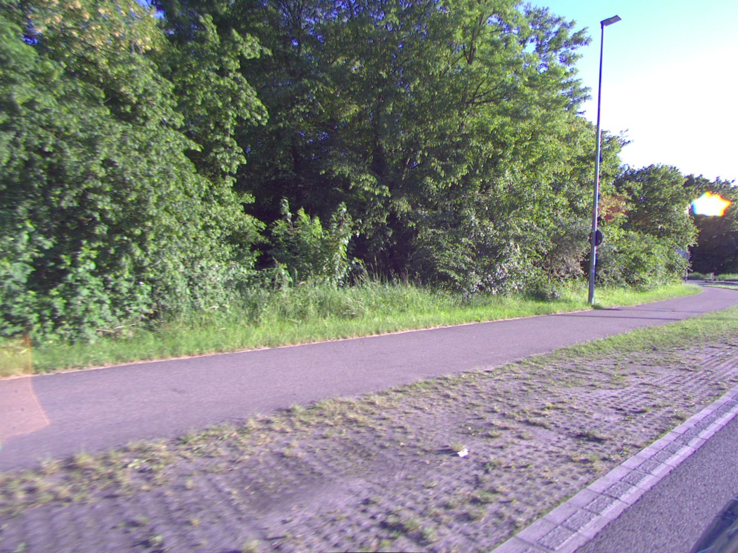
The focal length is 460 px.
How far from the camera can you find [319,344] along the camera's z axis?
8025 millimetres

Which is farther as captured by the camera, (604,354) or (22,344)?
(604,354)

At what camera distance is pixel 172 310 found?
823 centimetres

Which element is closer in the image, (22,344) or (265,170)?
(22,344)

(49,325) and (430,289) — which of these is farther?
(430,289)

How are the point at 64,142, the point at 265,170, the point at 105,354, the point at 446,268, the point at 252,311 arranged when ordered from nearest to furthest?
the point at 105,354
the point at 64,142
the point at 252,311
the point at 446,268
the point at 265,170

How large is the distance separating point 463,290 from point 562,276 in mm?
10430

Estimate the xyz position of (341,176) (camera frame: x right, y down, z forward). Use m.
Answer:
(-1.15, -4.10, 19.40)

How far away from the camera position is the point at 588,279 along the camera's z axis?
20.5 metres

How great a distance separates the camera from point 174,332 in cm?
771

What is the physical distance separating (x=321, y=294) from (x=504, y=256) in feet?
20.4

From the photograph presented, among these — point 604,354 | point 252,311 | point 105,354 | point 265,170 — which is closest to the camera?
point 105,354

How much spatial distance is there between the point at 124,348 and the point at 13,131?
3.82 m

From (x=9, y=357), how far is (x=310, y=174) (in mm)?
13406

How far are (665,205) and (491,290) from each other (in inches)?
704

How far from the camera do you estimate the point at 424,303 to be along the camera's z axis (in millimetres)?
12012

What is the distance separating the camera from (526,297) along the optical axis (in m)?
15.8

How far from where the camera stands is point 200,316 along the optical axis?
8449 mm

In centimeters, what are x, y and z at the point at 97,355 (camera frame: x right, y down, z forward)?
(-370, 103, 633)

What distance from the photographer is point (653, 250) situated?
82.4ft

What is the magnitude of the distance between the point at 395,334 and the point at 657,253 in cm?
2199

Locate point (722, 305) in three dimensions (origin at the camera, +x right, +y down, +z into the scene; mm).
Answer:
(14248, 1124, 18203)

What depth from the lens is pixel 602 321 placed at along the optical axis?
1213 centimetres
